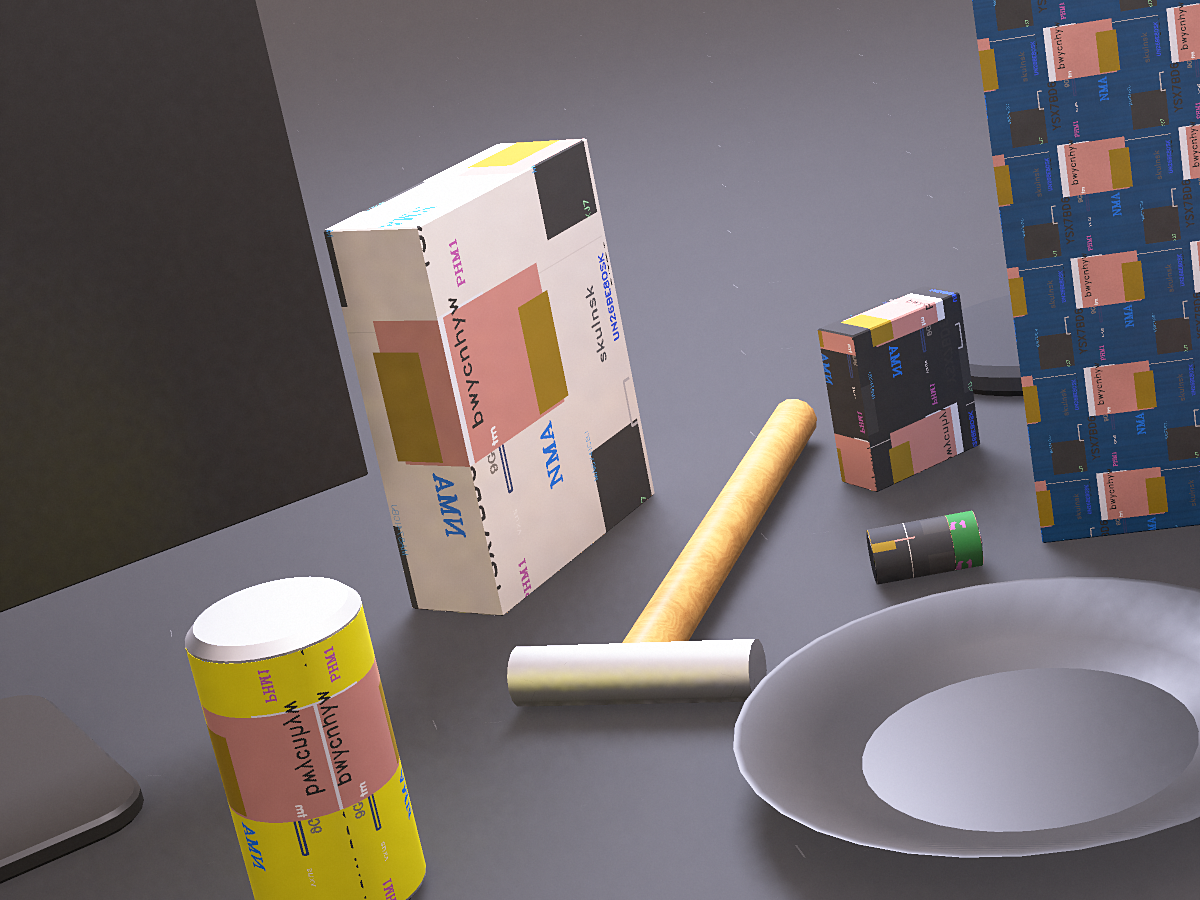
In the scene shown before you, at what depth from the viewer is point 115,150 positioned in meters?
0.96

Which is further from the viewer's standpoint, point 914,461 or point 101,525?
point 914,461

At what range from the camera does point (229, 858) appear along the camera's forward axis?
0.90m

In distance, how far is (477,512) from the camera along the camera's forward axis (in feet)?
3.47

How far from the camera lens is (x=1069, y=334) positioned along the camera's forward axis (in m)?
1.00

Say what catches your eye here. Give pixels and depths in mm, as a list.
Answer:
- plate (989, 720): 877 mm
- battery (925, 547): 1013 mm

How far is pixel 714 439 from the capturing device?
125.7 cm

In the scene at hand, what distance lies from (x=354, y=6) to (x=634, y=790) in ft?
8.75

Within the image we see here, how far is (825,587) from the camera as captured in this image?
1.04 m

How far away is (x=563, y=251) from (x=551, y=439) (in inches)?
3.74

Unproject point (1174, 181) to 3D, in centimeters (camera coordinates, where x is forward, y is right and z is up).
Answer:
(96.7, 25.2, 11.8)

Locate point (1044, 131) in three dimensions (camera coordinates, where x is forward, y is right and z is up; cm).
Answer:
(96.7, 19.5, 14.0)

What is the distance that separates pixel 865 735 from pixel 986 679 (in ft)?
0.21

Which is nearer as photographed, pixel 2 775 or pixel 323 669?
pixel 323 669

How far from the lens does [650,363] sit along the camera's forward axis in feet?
4.64

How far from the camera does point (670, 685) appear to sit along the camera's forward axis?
93.8cm

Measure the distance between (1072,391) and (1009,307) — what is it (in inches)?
12.69

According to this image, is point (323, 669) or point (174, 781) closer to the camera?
point (323, 669)
